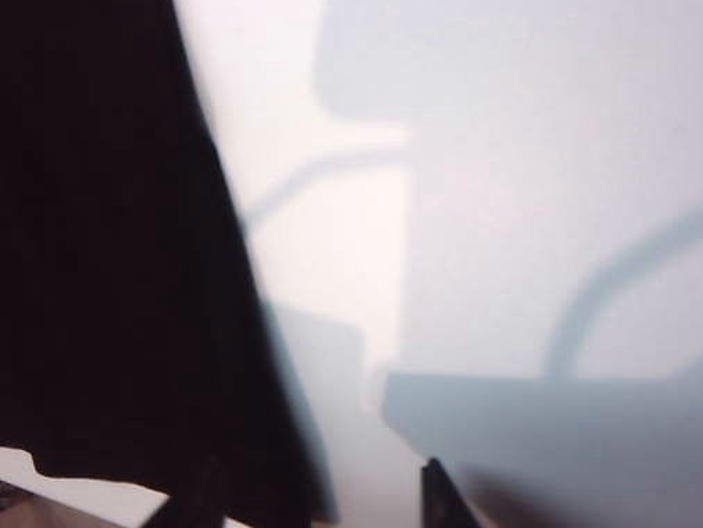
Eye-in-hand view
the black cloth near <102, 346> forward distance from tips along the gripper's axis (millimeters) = 68
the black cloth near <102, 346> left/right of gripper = left
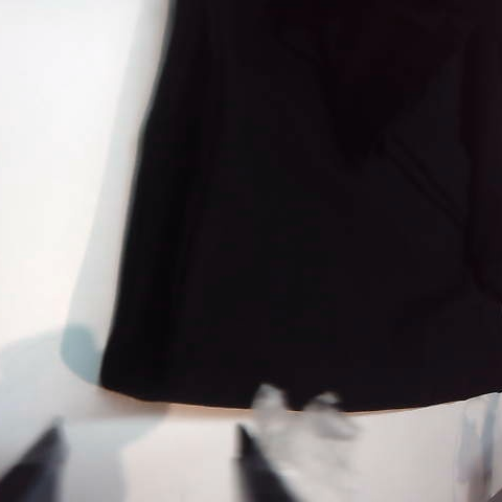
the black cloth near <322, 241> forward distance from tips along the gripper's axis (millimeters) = 137
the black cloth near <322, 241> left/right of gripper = right
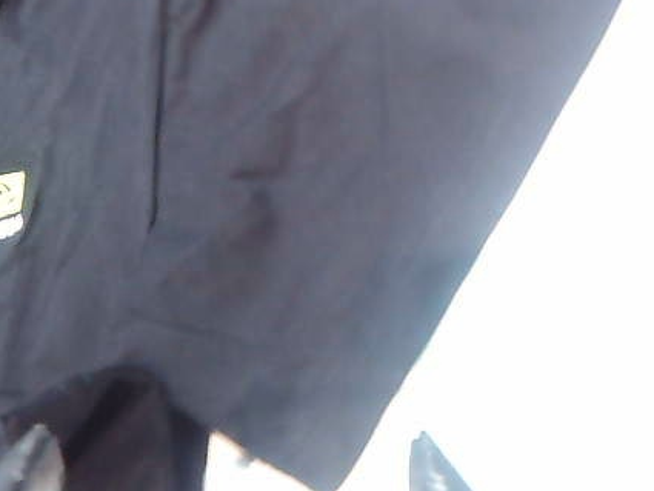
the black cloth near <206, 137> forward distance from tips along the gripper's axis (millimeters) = 174
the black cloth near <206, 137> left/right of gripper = left
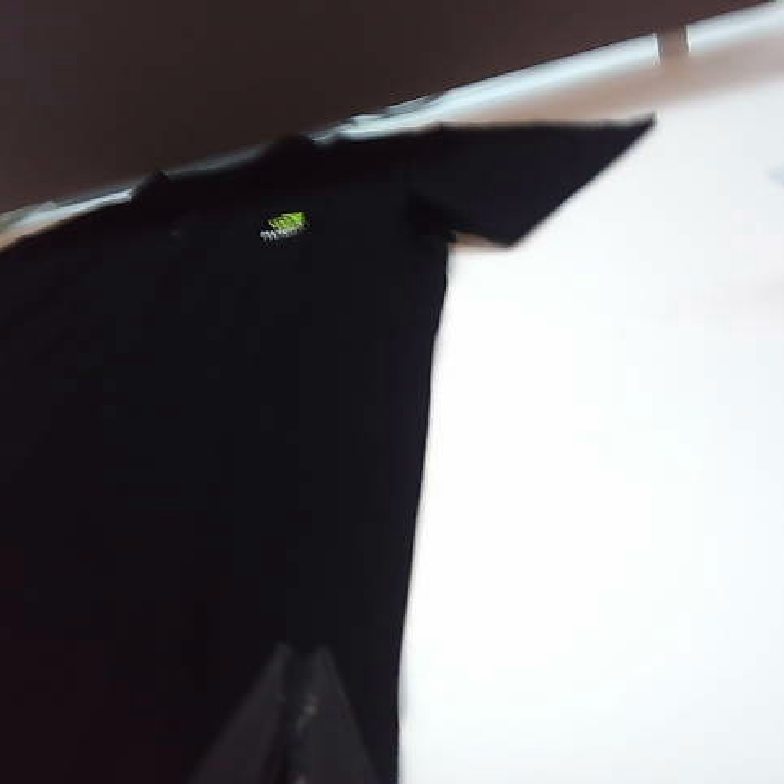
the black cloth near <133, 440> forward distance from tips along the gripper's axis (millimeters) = 257
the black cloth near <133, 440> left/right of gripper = left
